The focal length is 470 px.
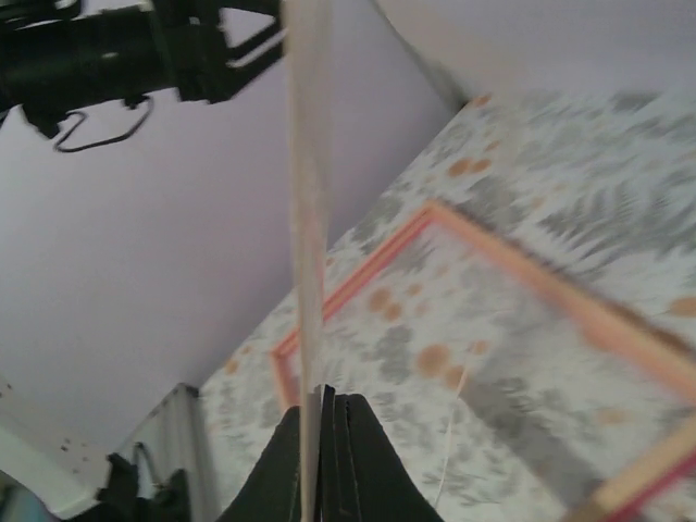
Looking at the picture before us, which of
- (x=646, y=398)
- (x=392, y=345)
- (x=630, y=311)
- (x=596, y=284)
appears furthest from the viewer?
(x=392, y=345)

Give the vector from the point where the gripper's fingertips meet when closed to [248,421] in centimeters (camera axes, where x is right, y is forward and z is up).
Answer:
(-13.7, 56.0, -19.4)

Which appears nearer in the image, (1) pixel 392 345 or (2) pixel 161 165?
(1) pixel 392 345

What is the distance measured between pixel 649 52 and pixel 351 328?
1.485ft

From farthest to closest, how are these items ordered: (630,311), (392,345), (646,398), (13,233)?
(13,233) → (392,345) → (630,311) → (646,398)

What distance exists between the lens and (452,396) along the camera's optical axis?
0.46 metres

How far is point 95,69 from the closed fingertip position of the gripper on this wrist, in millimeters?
307

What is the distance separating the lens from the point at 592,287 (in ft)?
1.45

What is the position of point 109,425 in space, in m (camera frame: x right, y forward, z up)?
(-0.447, 0.834, -0.309)

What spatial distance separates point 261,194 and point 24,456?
503 mm

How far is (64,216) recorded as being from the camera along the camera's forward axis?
68.9 centimetres

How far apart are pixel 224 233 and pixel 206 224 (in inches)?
1.38

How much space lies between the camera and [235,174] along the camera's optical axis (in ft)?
2.51

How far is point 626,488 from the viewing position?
325 mm

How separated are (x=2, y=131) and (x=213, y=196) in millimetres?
311

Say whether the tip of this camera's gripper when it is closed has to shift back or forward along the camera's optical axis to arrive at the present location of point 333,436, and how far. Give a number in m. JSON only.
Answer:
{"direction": "back", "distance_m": 0.019}

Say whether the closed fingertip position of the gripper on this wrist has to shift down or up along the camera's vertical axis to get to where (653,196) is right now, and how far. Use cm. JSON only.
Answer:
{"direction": "up", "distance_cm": 9.6}

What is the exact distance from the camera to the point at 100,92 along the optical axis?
1.019 feet

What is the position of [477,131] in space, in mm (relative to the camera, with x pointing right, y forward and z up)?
(199, 740, 201)

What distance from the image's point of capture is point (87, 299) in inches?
29.24

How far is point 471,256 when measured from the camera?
0.57 meters

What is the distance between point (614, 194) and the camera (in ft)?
1.62

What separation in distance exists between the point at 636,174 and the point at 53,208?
0.76m

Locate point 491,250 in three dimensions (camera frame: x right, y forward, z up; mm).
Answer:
(162, 550, 12)

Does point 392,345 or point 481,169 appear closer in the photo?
point 392,345

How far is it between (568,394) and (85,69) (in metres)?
0.44

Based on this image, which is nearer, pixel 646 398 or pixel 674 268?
pixel 646 398
